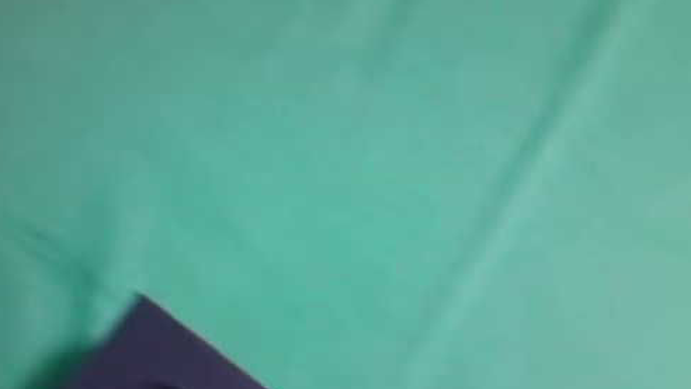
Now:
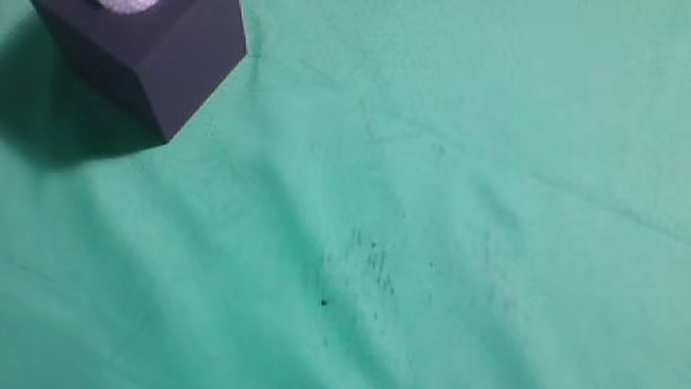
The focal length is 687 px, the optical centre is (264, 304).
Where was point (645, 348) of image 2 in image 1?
out of view
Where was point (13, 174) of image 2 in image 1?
out of view
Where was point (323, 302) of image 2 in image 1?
out of view
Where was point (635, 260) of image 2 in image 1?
out of view
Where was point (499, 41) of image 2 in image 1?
out of view
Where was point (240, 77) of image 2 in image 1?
out of view
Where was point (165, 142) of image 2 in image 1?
out of view
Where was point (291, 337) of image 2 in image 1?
out of view
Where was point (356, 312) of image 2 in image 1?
out of view
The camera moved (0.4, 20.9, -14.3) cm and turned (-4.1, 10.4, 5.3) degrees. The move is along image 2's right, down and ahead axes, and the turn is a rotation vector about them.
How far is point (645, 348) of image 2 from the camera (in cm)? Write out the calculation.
Same point in image 1: out of view, so can't triangulate
Estimated depth: about 40.0 cm
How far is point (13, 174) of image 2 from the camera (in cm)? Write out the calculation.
Same point in image 1: out of view, so can't triangulate
Estimated depth: about 43.8 cm
